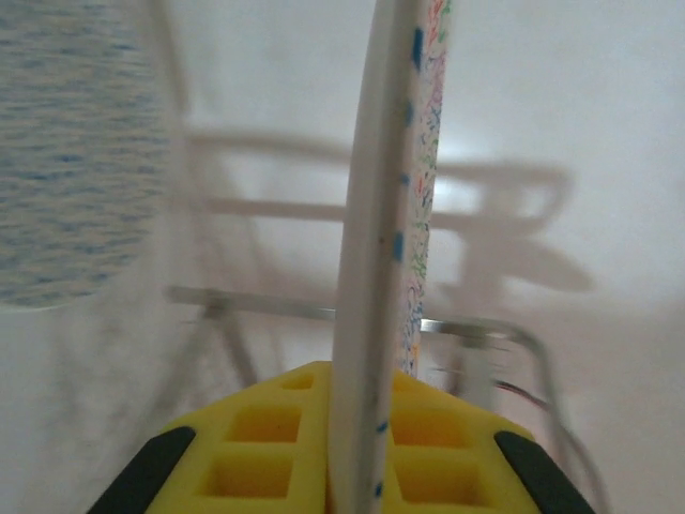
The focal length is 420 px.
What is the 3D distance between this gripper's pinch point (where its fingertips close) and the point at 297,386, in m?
0.019

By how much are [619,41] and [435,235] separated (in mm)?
259

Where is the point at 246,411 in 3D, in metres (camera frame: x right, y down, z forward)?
(-0.016, 0.026, 0.070)

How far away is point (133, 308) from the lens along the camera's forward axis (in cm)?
42.7

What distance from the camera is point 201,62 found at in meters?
0.458

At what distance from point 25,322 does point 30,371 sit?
0.038 metres

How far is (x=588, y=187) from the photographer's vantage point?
1.469 ft

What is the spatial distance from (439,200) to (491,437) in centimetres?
45.0

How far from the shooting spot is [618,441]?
67.0 centimetres

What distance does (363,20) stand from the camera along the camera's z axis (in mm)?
404

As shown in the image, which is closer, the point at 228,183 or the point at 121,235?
the point at 121,235

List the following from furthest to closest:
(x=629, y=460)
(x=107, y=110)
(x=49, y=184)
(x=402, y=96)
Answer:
(x=629, y=460), (x=107, y=110), (x=49, y=184), (x=402, y=96)

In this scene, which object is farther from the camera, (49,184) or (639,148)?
(639,148)

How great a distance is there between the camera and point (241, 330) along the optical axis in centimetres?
53.3

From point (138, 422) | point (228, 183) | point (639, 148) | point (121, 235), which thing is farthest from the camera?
point (228, 183)

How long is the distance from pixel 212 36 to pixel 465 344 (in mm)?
415

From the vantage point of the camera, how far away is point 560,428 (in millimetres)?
333

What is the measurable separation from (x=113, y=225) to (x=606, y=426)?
29.26 inches

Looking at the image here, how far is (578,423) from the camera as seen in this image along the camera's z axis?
2.177ft

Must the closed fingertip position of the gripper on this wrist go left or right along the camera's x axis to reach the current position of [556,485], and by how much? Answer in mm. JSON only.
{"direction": "right", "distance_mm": 26}

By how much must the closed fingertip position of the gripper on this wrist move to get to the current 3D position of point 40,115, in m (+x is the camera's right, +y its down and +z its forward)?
(-0.212, -0.128, 0.196)

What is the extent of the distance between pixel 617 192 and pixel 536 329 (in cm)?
21.3

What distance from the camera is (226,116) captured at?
0.488m

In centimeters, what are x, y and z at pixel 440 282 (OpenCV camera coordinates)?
(13.2, 3.6, 55.8)

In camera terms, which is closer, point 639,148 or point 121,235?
point 121,235

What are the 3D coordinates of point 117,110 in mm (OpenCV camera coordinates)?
(-196, -126, 364)

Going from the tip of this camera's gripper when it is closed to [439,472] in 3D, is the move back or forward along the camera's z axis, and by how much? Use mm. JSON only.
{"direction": "back", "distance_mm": 37}
